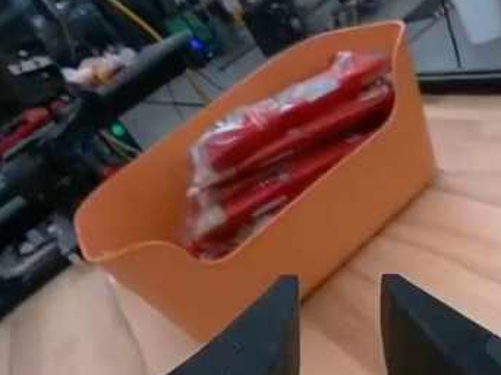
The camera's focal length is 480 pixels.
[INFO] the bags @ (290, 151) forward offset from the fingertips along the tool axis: 24 cm
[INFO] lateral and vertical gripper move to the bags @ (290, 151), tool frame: left: 2 cm, down: 3 cm
